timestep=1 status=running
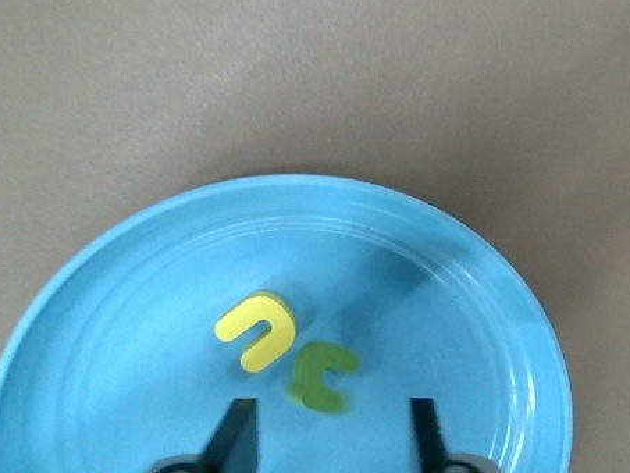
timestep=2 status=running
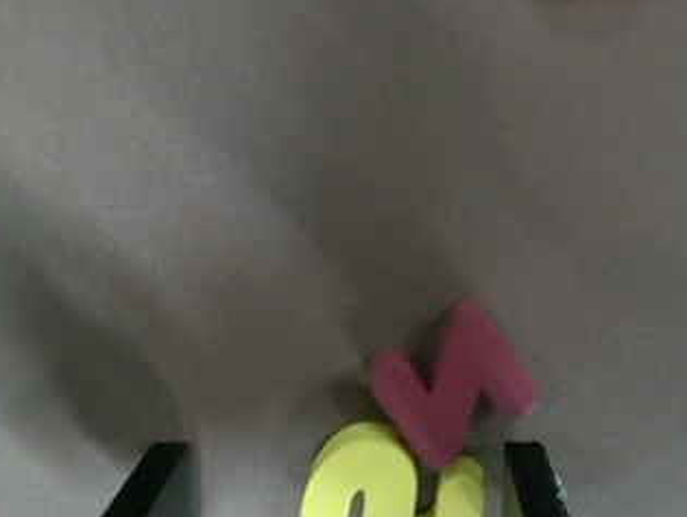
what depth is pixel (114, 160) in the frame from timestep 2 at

151 mm

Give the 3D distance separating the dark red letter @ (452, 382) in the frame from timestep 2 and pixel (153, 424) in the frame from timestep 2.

56 mm

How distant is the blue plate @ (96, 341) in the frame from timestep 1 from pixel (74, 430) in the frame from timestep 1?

33 mm

